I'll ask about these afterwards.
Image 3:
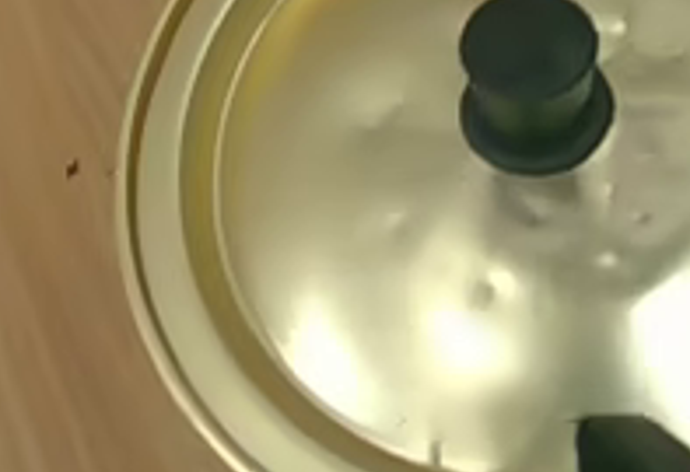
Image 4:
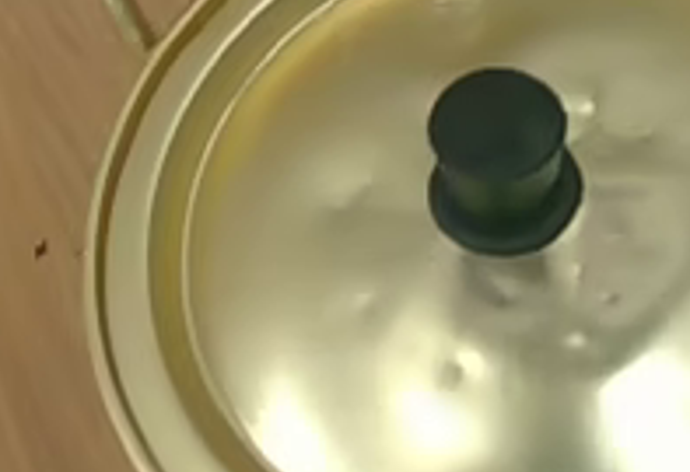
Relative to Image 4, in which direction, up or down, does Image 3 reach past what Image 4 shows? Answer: Down
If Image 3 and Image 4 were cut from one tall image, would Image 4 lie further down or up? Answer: Up
